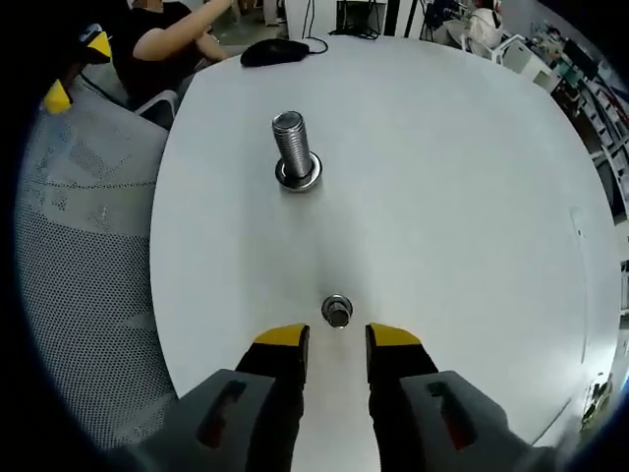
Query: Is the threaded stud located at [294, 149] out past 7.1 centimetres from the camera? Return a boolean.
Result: true
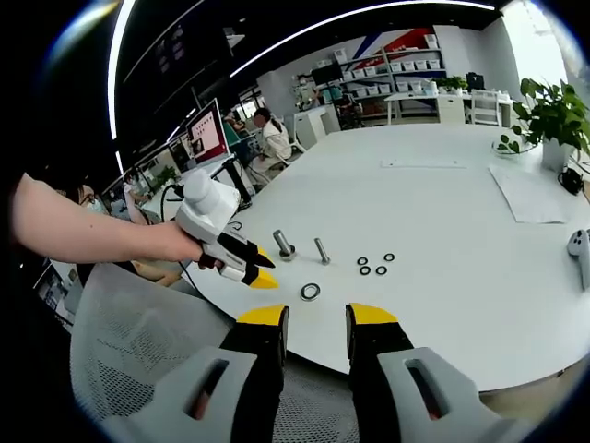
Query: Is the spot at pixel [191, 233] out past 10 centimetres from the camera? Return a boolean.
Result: true
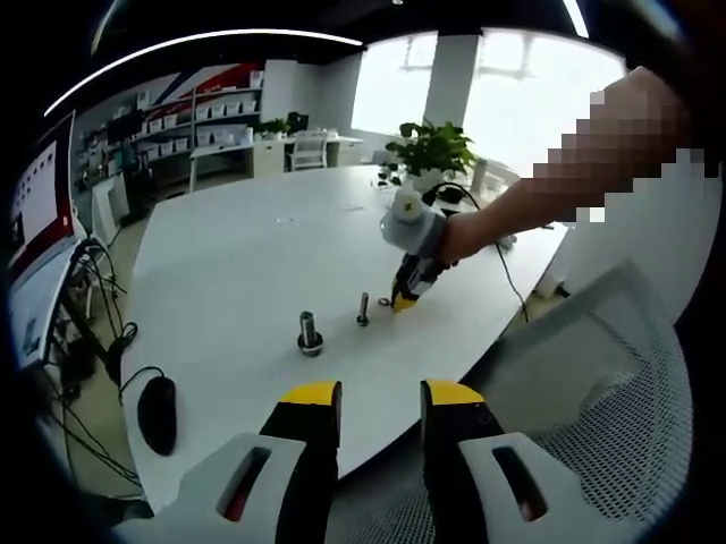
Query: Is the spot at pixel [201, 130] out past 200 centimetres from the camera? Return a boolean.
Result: true
